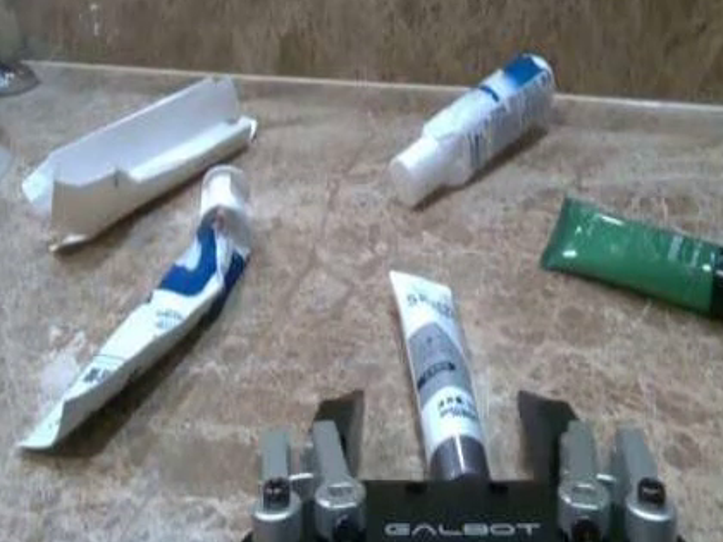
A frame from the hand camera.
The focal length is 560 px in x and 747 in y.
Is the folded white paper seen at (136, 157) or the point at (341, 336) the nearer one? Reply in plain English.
Between the folded white paper seen at (136, 157) and the point at (341, 336), the one closer to the camera is the point at (341, 336).
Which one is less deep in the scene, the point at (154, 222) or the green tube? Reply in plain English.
In the depth comparison of the point at (154, 222) and the green tube, the closer one is the green tube.
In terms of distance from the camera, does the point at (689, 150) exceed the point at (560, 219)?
yes
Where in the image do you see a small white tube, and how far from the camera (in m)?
(432, 358), 0.232 meters
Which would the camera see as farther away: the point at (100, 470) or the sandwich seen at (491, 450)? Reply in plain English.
I can't spot any sandwich.
